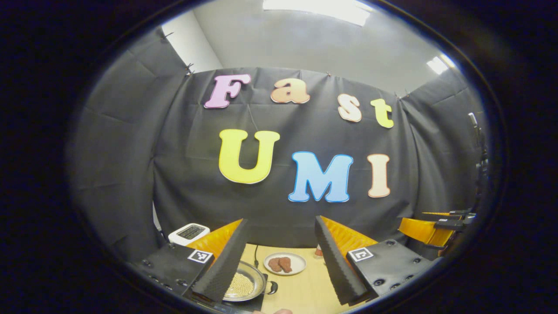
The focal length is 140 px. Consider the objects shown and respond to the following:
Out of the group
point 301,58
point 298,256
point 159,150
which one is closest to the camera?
point 298,256

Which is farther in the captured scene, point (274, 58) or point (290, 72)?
point (274, 58)

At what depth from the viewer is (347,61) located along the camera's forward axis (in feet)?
3.567

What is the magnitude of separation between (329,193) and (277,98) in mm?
618

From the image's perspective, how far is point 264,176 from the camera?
0.635 m

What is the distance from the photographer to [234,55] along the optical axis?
4.470ft

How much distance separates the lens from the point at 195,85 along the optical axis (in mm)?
694

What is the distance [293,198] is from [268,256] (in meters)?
0.380

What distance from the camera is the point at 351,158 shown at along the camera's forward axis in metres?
0.626

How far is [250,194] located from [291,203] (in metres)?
0.211

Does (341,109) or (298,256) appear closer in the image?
(298,256)

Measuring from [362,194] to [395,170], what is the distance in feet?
0.943

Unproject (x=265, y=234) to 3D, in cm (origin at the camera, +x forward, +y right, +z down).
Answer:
(65.3, -7.1, 47.6)

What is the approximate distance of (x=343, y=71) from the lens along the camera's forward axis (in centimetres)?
127.6

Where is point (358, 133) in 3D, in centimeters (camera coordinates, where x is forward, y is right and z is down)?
(63.7, 42.7, -14.7)

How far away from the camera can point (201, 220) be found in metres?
0.657

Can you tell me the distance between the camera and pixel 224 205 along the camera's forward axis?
65.7 cm
